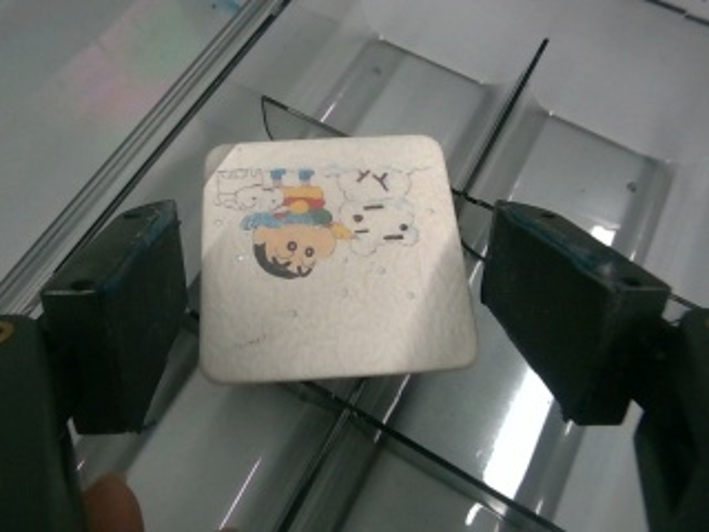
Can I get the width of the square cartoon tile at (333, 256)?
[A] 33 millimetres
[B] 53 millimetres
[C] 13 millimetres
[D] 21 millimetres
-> B
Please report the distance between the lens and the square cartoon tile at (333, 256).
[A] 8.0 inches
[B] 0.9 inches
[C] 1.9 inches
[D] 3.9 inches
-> D
